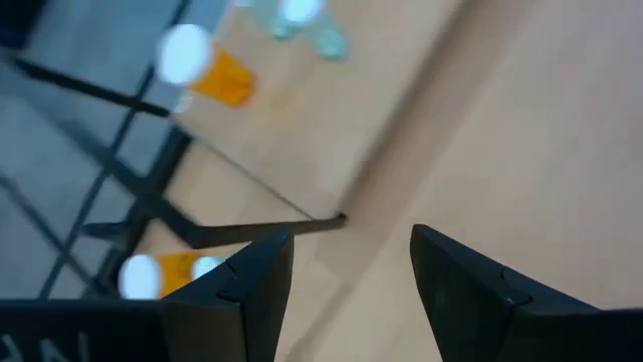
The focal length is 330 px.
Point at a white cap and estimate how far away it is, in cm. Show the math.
Pixel: (184, 56)
Opposite edges: (180, 84), (189, 25)
Apparent size = sqrt((189 - 180)^2 + (84 - 25)^2) = 60 px
True size: about 4.4 cm
Depth = focal length * true size / apparent size = 330 * 4.4 / 60 = 24.2 cm
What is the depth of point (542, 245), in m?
0.24
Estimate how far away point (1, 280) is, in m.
2.02
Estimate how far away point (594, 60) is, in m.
0.23
